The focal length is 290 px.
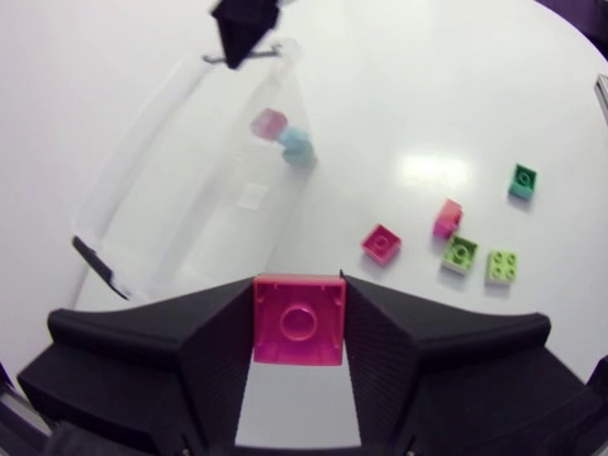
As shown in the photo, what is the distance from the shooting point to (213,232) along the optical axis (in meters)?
0.23

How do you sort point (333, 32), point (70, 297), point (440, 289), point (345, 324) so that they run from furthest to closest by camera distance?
1. point (333, 32)
2. point (70, 297)
3. point (440, 289)
4. point (345, 324)

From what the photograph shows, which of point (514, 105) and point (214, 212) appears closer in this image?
point (214, 212)

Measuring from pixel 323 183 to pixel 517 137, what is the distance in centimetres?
28.7

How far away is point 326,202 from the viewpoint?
0.36m

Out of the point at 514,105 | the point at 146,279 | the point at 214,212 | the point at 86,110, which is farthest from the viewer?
the point at 86,110

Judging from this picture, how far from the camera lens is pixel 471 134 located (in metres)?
0.33

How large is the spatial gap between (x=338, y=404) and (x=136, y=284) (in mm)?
226

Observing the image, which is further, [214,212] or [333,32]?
[333,32]

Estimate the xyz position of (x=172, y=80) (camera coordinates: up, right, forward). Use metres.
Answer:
(0.190, -0.171, 0.310)

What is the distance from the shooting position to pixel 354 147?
382 mm

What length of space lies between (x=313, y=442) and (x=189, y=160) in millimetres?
387

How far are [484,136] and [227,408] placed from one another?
1.337 feet

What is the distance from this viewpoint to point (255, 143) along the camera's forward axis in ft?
0.80

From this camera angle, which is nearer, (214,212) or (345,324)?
(345,324)

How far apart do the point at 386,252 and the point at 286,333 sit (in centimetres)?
22.1

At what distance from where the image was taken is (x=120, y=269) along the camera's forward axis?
19.1 centimetres

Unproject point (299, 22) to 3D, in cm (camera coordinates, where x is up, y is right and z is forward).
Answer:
(53.0, -0.9, 60.5)

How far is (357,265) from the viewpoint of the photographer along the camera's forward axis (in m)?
0.32

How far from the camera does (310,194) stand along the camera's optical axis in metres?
0.37

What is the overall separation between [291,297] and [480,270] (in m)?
0.26

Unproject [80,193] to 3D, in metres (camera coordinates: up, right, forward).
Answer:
(0.060, -0.443, 0.441)

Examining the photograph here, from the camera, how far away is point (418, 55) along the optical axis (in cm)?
42.2
